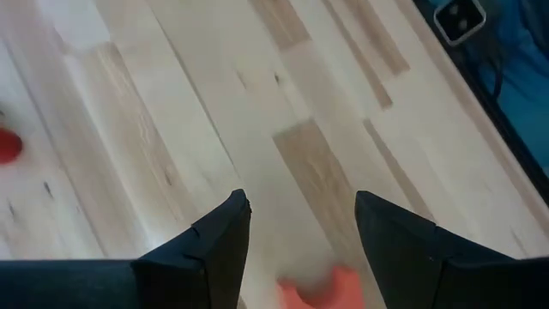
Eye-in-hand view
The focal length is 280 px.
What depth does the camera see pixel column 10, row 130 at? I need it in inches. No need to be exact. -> 9
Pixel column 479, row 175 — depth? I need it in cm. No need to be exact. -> 29
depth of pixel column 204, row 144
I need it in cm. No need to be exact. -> 25
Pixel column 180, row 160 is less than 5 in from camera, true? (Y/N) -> N.
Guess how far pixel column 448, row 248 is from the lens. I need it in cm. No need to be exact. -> 6
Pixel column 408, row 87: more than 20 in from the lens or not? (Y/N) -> N.
